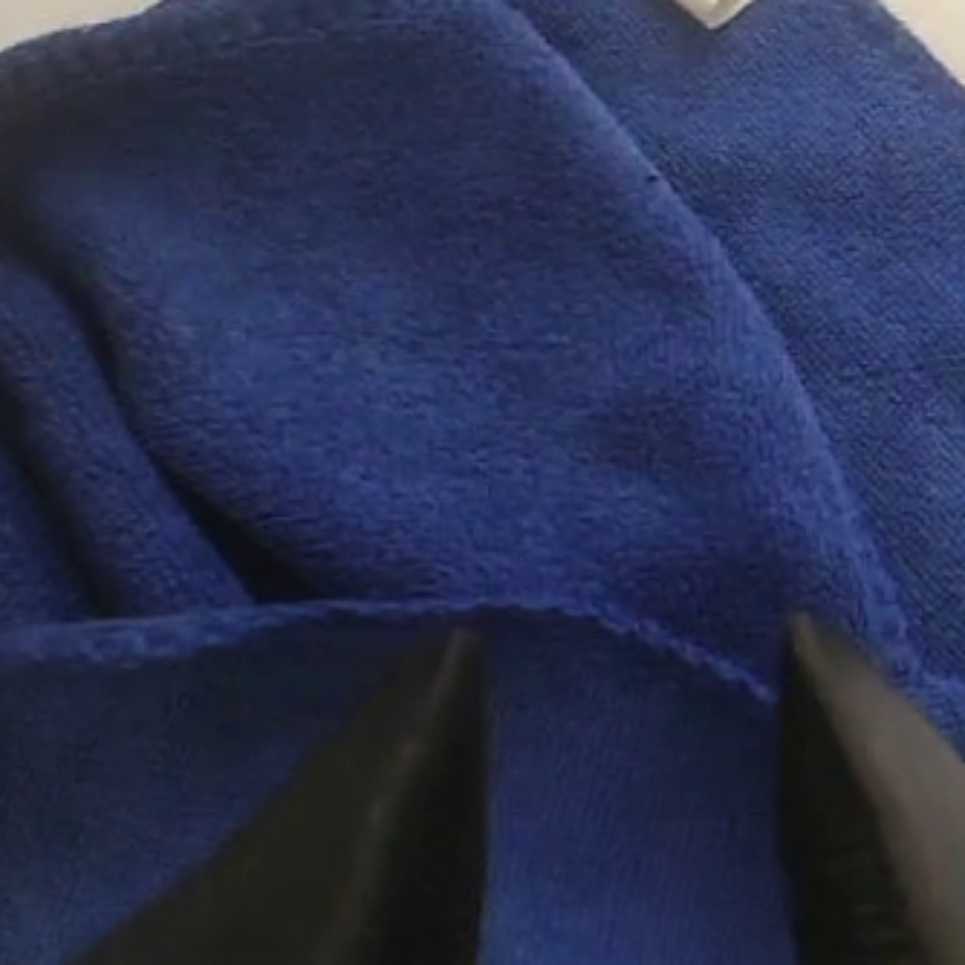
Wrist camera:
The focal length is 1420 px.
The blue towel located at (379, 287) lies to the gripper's left.
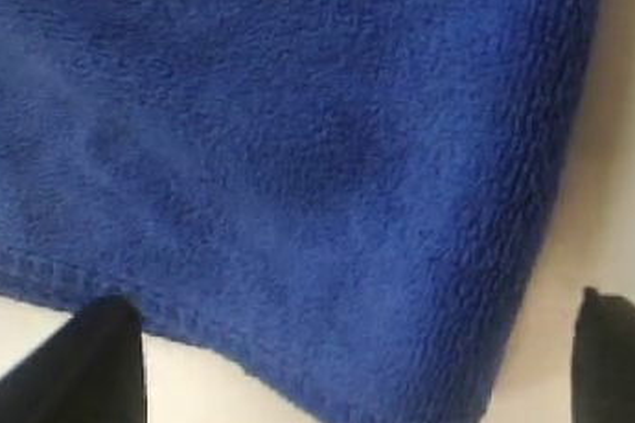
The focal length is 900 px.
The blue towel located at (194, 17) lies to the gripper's left.
